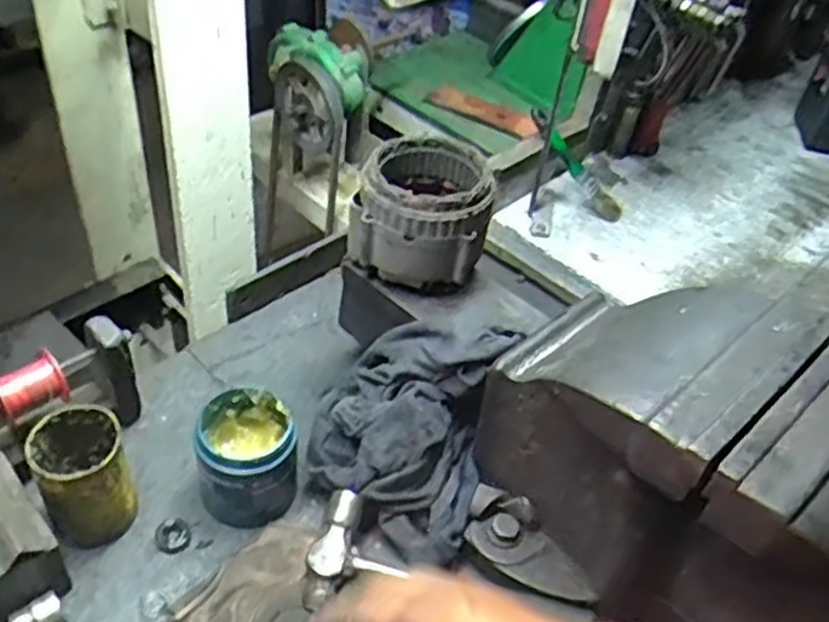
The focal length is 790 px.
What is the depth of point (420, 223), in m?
0.705
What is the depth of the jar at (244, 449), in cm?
74.1
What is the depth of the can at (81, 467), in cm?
69.7
